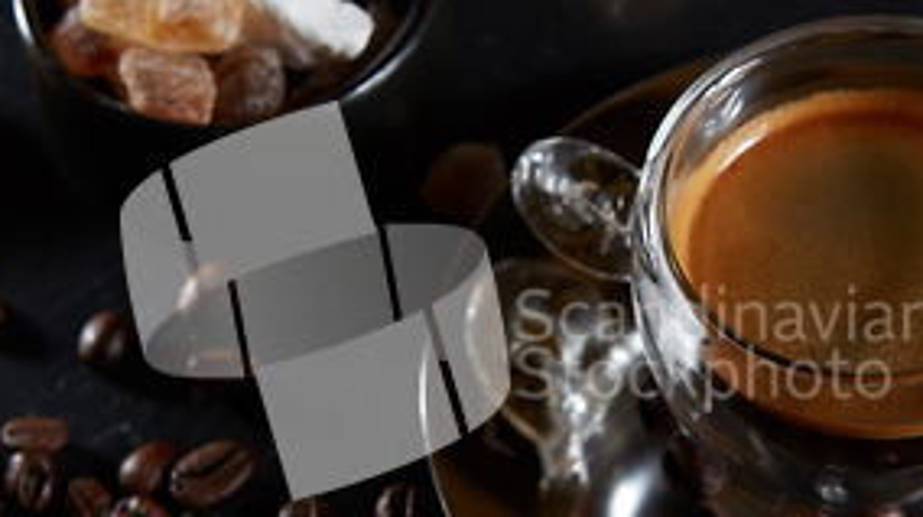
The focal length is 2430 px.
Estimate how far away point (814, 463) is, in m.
0.356
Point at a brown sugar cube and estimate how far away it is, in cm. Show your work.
Position in the image: (170, 11)
Edge pixels: (82, 11), (245, 11)
Size in pixels = 245 - 82 = 163 px
Actual size ≈ 2.5 cm
Depth = focal length · actual size / size in pixels = 2430 · 2.5 / 163 = 37.3 cm
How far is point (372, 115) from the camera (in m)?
0.380
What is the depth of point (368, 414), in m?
0.380
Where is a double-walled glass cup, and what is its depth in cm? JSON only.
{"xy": [853, 414], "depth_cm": 33.7}
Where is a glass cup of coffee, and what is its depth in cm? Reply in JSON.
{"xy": [869, 284], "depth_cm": 34.3}
